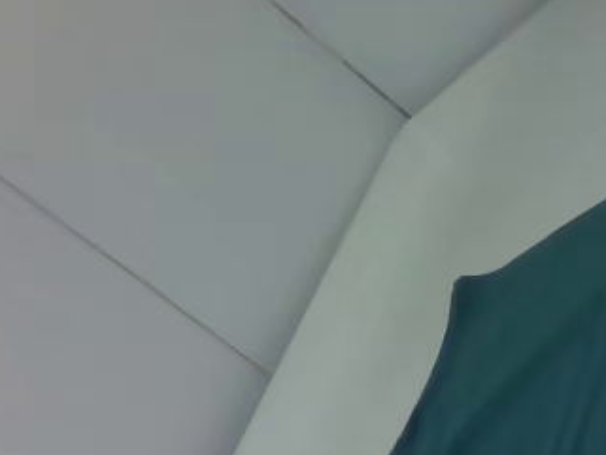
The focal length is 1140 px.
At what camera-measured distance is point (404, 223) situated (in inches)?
44.40

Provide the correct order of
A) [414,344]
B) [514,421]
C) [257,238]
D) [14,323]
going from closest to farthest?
[514,421], [414,344], [14,323], [257,238]

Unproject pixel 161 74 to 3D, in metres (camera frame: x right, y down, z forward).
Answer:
(-0.152, -0.164, 1.243)

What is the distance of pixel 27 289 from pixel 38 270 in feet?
0.074

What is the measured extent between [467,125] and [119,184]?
0.358 metres

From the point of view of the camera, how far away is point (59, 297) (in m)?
1.096

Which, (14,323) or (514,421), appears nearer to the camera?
(514,421)

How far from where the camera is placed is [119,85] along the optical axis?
121.2 centimetres

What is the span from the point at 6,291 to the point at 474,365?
51.4 centimetres

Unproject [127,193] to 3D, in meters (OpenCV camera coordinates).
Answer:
(-0.178, -0.034, 1.171)

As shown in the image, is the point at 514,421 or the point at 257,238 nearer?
the point at 514,421

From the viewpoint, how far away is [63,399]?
1062 mm

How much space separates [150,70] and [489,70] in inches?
14.38

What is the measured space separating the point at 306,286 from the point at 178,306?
6.08 inches

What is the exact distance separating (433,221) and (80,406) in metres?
0.369

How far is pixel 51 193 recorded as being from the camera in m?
1.132

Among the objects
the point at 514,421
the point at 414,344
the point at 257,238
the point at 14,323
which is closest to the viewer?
the point at 514,421

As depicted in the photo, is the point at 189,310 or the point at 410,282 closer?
the point at 410,282

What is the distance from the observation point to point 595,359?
0.608 metres

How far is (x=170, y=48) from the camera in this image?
1259mm

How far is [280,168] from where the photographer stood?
4.182ft

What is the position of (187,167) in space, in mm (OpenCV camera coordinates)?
(-122, -64, 1217)

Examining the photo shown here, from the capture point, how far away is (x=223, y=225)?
1.212 m
